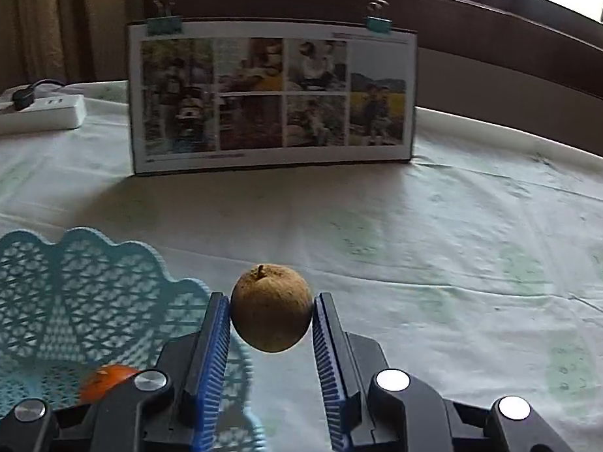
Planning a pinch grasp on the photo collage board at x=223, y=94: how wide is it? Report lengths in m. Around 0.138m, I'd say.
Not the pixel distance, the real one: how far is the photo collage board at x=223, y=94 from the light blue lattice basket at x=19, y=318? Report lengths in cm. Straight line: 25.7cm.
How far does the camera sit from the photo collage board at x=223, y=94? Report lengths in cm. That's 36.1cm.
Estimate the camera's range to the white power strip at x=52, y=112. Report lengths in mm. Estimated at 428mm.
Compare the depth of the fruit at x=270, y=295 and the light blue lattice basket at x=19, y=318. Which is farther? It's the light blue lattice basket.
